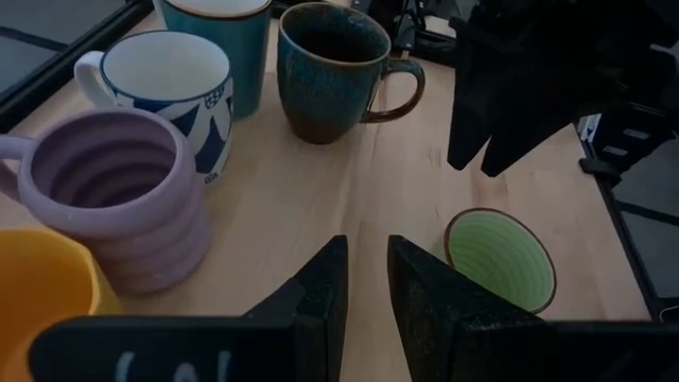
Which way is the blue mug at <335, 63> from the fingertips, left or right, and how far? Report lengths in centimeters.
About 1.6 cm to the left, I think.
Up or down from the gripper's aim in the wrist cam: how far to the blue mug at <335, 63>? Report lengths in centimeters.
Looks like 6.1 cm up.
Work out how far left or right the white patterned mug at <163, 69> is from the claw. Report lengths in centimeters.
13.2 cm to the left, more or less.
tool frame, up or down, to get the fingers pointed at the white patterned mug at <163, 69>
Move up.
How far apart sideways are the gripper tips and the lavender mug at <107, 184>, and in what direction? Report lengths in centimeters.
It comes to 16.7 cm to the left.
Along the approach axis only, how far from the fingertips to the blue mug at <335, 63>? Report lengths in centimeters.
Around 19.8 cm forward.
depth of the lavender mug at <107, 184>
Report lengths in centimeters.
22.7 cm.
